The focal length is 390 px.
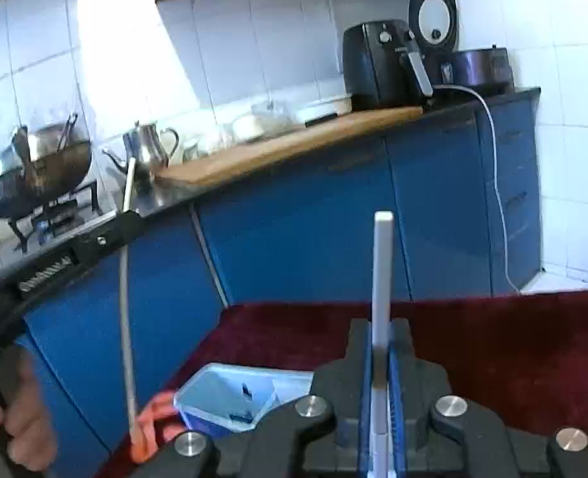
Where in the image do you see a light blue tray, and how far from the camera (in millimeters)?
(226,393), 329 millimeters

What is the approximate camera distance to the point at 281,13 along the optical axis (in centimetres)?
119.3

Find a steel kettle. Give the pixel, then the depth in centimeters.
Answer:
(150,144), 100.1 centimeters

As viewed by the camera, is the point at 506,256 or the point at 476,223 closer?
the point at 476,223

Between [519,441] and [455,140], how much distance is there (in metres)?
1.063

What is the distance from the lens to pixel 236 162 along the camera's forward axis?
721mm

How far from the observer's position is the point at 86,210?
0.817 m

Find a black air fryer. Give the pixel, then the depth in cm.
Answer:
[374, 61], 105.4 cm

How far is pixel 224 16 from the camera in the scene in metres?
1.109

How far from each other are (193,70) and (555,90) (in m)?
1.234

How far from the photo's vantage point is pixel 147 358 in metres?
0.690

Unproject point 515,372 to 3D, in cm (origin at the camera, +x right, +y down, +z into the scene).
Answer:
(22.1, 14.1, 34.0)

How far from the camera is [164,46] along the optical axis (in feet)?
3.431

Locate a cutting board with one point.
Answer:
(297, 139)

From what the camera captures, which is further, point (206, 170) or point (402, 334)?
point (206, 170)

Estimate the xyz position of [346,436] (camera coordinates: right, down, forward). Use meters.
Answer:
(0.009, 0.041, 0.073)

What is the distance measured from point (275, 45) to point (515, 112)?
33.61 inches

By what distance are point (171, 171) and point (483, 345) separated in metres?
0.815

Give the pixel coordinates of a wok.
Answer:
(34, 169)

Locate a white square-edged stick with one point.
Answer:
(382,260)

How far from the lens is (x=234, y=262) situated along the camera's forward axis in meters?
0.750

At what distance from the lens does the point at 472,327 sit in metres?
0.432

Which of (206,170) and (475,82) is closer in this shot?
(206,170)
